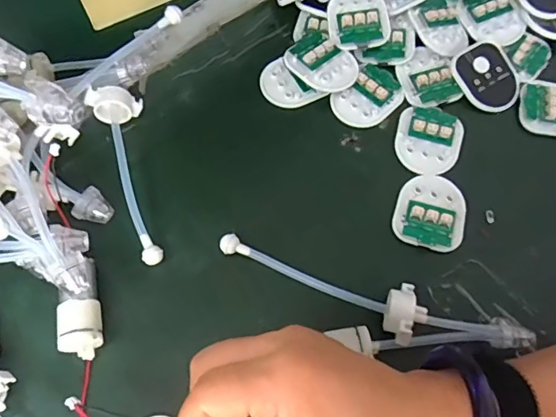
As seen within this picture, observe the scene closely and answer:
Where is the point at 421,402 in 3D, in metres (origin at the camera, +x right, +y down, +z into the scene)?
(0.063, 0.085, 0.220)

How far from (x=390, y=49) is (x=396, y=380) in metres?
0.285

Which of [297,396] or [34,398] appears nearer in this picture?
[297,396]

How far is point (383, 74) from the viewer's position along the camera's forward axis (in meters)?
0.413

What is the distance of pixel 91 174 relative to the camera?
0.378 m

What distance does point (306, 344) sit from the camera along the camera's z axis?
0.718 feet

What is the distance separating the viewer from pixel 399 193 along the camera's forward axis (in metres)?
0.379

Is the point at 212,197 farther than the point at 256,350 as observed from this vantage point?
Yes

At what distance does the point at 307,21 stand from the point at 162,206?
20.0 cm

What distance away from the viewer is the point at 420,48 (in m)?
0.420

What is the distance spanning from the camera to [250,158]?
397 millimetres

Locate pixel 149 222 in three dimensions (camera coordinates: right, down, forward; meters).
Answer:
(-0.096, 0.010, 0.375)

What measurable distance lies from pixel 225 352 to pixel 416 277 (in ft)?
0.565

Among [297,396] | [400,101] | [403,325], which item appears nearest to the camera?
[297,396]

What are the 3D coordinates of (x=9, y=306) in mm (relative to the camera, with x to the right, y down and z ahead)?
(-185, 67, 347)

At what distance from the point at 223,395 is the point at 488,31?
378 millimetres

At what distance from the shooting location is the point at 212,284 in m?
0.352

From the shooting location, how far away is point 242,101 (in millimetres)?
411

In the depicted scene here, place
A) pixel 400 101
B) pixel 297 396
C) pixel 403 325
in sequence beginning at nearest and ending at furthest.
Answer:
pixel 297 396, pixel 403 325, pixel 400 101

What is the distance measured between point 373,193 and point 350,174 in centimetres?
2.4

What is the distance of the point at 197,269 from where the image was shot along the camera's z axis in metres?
0.355

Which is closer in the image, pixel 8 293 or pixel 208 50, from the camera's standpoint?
pixel 8 293

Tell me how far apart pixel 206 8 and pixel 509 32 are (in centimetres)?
26.2
